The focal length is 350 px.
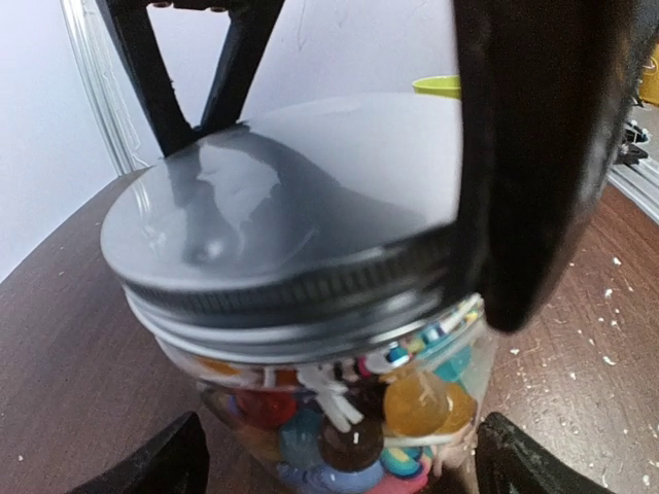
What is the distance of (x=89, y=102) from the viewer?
51.5 cm

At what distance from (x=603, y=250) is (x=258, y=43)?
0.22m

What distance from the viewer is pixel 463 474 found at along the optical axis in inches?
3.88

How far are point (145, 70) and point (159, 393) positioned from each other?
0.15m

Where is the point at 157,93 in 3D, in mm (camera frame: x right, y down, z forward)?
(-52, -47, 82)

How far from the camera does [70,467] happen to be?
11.4cm

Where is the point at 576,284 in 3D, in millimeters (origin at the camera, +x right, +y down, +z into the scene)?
(129, 15, 158)

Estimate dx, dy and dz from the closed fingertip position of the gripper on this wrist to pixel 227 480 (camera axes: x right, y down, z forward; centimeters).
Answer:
(-4.4, 3.3, 1.8)

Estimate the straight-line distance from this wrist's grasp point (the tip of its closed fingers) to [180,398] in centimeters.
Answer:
9.5

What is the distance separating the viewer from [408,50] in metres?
0.49

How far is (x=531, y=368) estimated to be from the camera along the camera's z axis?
127mm

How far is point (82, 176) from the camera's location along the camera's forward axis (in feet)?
1.67

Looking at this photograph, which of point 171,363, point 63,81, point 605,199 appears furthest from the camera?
point 63,81

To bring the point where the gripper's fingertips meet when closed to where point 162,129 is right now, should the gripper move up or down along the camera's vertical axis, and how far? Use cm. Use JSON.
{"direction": "up", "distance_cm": 9.0}

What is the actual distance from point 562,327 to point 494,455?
89mm

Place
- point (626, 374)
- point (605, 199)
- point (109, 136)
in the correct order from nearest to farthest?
point (626, 374)
point (605, 199)
point (109, 136)

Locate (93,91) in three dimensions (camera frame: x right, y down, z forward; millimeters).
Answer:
(-483, -329, 513)

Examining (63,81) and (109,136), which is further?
(109,136)

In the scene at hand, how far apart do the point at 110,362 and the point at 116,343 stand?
0.056ft

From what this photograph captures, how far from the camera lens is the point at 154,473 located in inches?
2.46

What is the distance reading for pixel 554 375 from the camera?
4.76 inches

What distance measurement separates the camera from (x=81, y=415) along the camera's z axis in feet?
0.46

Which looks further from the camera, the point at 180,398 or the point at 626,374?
the point at 180,398

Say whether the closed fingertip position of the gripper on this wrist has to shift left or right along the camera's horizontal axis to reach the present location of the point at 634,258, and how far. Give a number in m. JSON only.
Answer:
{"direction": "right", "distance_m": 0.182}

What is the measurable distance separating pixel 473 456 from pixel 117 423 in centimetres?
16.2

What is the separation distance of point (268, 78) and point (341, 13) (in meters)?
0.16
